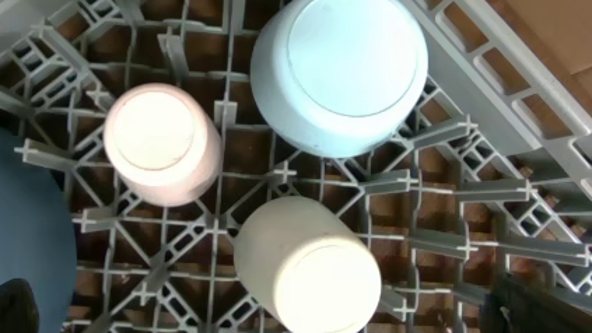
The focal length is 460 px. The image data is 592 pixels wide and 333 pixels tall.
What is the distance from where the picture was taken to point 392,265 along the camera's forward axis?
14.28 inches

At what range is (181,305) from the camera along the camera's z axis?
32.5cm

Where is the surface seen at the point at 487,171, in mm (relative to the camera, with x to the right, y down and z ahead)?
(151, 3, 377)

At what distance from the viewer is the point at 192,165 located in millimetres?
246

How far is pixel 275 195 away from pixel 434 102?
15.1 centimetres

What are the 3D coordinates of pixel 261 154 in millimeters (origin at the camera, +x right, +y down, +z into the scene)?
(-28, -9, 353)

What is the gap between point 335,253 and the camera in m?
0.23

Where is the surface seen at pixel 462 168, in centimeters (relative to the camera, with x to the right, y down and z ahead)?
(13.0, 0.1, 37.2)

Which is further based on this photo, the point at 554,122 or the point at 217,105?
the point at 554,122

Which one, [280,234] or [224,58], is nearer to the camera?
[280,234]

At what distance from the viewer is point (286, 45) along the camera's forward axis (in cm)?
27.3

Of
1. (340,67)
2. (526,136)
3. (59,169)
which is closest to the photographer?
(340,67)

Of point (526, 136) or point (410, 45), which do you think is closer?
point (410, 45)

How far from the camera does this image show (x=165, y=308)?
0.33 m

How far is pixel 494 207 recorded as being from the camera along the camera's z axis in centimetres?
37.7

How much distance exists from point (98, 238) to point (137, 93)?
0.14 m

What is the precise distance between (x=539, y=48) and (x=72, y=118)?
38.9 centimetres

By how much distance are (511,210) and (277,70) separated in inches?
9.00

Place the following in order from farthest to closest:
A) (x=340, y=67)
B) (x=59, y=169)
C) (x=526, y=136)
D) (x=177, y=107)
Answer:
1. (x=526, y=136)
2. (x=59, y=169)
3. (x=340, y=67)
4. (x=177, y=107)

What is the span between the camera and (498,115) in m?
0.34

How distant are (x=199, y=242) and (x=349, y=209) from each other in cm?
11.7

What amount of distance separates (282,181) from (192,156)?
93 millimetres

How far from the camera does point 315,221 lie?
0.851 ft
